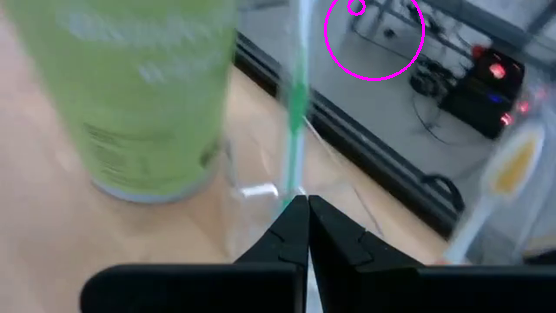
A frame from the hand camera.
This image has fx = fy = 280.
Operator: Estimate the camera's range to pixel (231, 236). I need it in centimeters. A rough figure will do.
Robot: 21 cm.
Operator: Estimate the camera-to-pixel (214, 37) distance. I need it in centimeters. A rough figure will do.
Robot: 13 cm.
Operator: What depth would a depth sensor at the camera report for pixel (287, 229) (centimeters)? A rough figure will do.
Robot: 7 cm.
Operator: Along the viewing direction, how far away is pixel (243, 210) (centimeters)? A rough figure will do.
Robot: 23 cm.
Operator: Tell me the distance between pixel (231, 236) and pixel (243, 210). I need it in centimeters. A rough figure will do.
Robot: 2 cm.
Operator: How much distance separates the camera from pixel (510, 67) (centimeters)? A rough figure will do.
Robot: 176 cm.
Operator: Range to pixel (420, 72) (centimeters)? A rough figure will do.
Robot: 229 cm.
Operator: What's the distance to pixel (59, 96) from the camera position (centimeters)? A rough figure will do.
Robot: 13 cm.
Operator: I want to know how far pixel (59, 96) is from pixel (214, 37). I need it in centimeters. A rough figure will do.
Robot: 8 cm.
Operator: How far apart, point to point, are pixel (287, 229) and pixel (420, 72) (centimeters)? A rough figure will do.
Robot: 260 cm.
